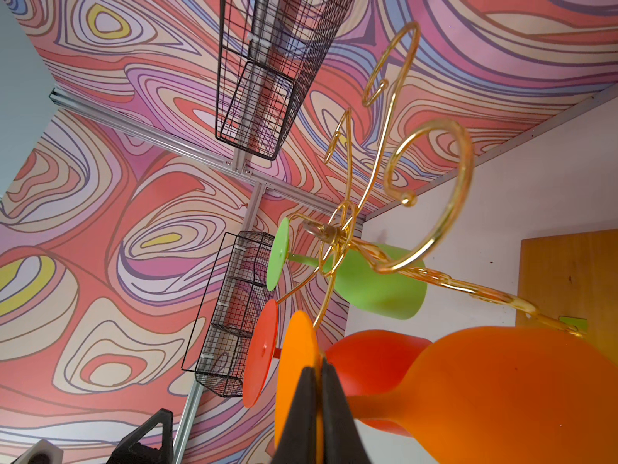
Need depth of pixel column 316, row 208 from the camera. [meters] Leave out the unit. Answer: 0.905
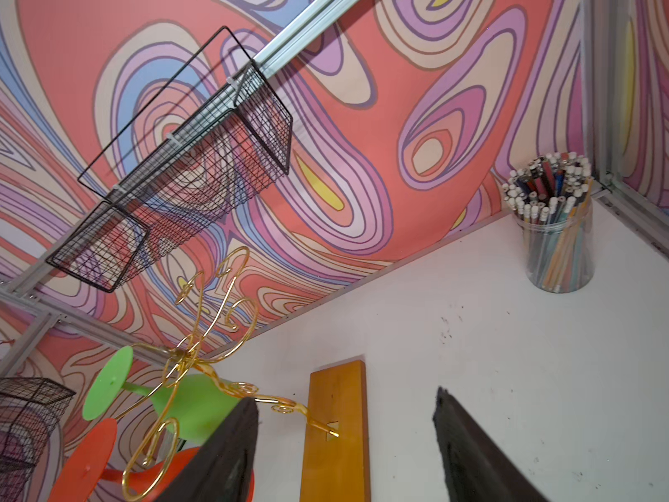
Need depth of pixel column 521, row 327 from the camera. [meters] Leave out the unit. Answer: 0.423
